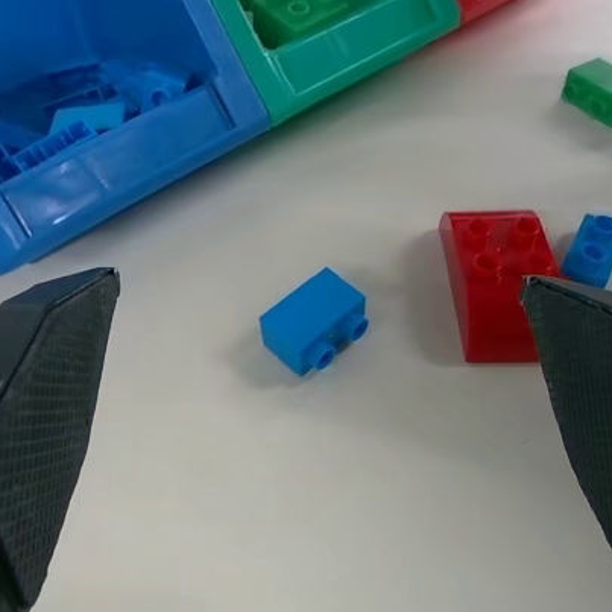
Q: If the red block located at (495,248) were dragged vertically to the bottom of the photo, would the bottom-left quarter contain it?
A: no
Q: If something is placed just left of the small blue block located at (319,319) in the picture, is it on the side of the small blue block located at (319,319) that faces the red block located at (495,248)?
A: no
